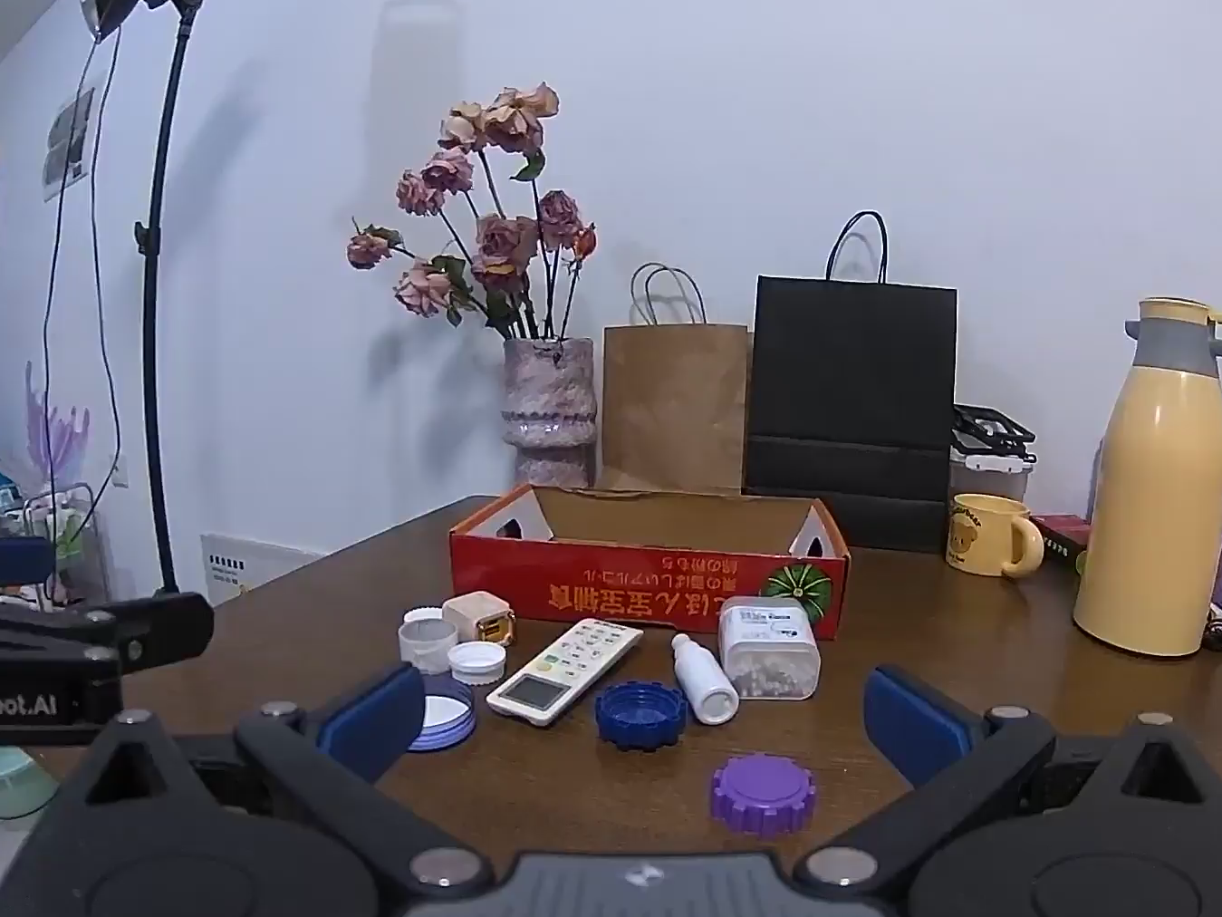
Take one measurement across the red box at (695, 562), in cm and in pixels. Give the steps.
Real size ≈ 33.1 cm
Opposite edges: (449, 549), (847, 570)
Apparent size = √((847 − 449)² + (570 − 549)²) = 399 px
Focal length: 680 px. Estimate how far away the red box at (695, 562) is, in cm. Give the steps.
Distance from the camera = focal length × real size / apparent size = 680 × 33.1 / 399 = 56.4 cm
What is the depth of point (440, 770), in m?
0.347
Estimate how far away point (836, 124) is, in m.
0.820
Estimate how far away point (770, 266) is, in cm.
89.4
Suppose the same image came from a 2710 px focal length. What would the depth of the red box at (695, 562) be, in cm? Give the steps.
Distance from the camera = focal length × real size / apparent size = 2710 × 33.1 / 399 = 224.8 cm
